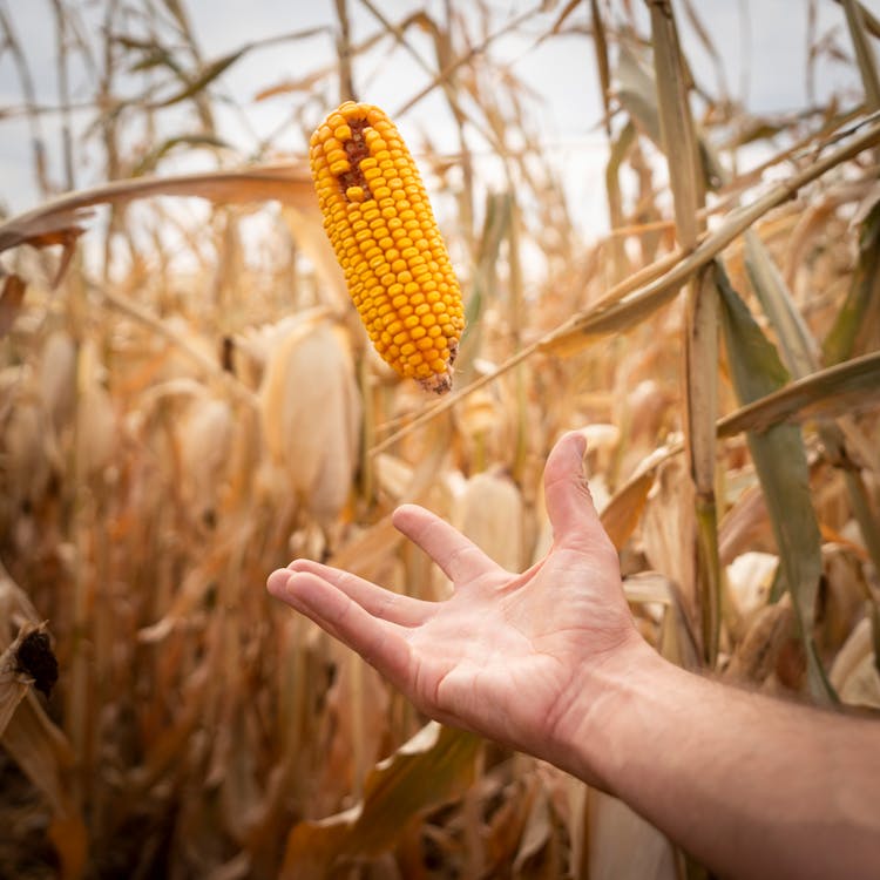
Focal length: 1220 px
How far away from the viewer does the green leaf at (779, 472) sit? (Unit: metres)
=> Estimated at 0.952m.
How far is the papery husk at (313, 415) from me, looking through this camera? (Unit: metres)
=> It's 1.298m away.
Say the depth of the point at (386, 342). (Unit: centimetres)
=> Approximately 74.1cm.
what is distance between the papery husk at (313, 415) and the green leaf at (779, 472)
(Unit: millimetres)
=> Somewhere around 531mm.
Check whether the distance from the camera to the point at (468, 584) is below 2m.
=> yes
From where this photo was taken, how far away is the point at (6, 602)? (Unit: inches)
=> Maybe 41.9in.
